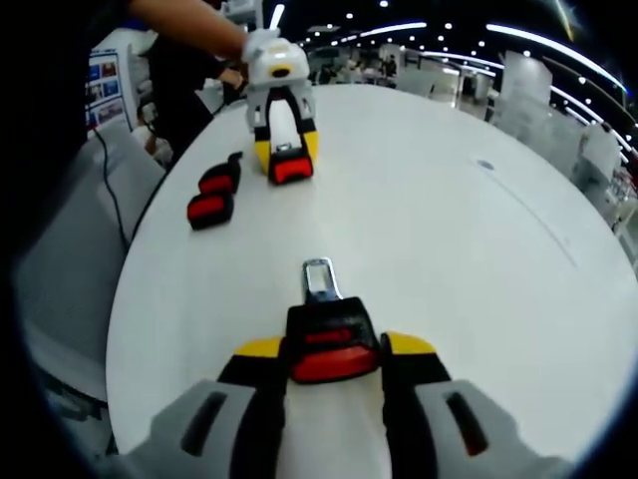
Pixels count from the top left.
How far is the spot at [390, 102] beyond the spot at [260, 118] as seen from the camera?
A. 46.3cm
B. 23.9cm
A
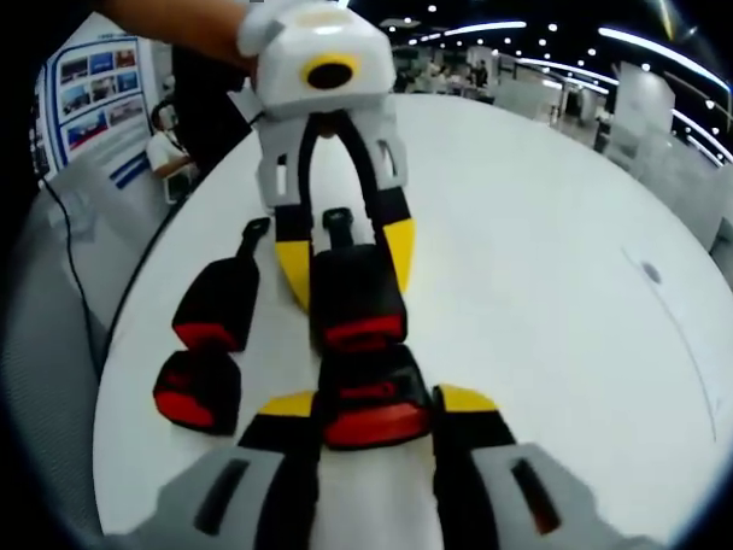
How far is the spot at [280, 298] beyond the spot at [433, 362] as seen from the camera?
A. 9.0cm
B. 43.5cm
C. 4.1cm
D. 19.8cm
C
